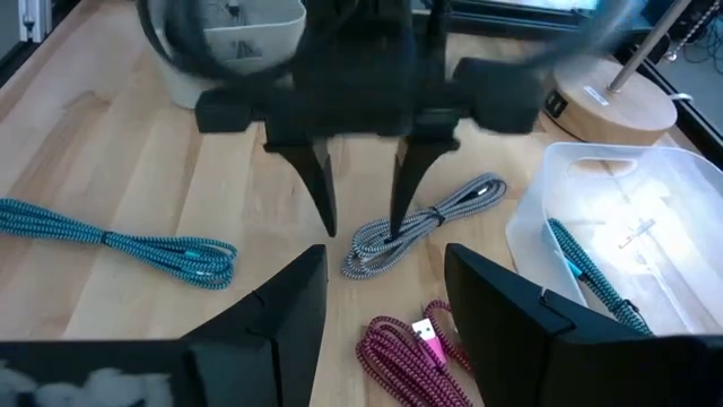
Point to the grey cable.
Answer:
(420, 224)

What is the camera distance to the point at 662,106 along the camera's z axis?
0.40 m

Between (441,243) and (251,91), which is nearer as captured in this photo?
(251,91)

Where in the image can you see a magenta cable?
(412,344)

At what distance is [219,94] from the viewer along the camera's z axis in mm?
195

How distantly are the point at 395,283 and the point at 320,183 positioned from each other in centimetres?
9.4

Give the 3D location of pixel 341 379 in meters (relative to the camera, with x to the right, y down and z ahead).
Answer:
(-0.011, 0.106, 0.222)

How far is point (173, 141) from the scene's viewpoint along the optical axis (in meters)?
0.32

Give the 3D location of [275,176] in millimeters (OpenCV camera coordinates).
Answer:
(-72, -22, 313)

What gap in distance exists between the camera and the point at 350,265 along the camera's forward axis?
0.26m

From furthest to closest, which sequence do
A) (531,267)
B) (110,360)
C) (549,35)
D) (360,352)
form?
1. (549,35)
2. (531,267)
3. (360,352)
4. (110,360)

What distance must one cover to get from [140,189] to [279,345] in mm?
279

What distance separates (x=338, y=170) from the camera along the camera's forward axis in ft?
1.07

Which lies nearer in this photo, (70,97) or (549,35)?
(70,97)

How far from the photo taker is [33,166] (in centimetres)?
28.7

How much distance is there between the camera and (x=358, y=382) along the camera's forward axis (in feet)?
0.73

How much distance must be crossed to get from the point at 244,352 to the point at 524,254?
0.28 m

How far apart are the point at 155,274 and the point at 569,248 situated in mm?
303

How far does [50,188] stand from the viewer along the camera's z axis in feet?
0.91
